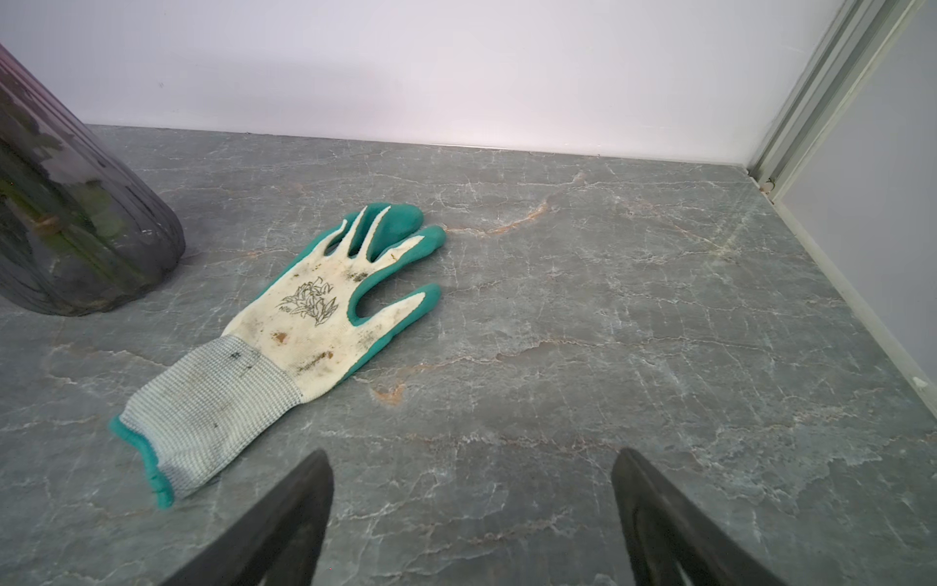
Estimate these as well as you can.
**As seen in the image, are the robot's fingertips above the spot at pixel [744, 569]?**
yes

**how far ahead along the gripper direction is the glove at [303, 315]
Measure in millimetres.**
117

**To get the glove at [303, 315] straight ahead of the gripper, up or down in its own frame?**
down

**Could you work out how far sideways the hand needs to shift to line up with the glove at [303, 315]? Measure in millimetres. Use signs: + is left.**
109

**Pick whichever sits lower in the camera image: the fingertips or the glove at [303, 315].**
the fingertips

